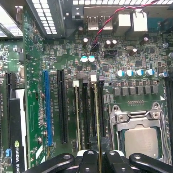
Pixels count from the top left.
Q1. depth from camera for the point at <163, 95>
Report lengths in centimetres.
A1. Around 19.2 centimetres.

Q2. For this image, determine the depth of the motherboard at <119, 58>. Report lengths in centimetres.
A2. Around 19.1 centimetres.

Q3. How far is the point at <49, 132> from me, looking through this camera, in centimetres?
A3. Around 16.9 centimetres.

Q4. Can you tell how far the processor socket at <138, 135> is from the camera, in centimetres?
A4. Around 17.9 centimetres.

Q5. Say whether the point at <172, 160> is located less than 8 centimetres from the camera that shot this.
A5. No.

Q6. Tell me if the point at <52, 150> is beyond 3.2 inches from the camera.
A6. Yes.

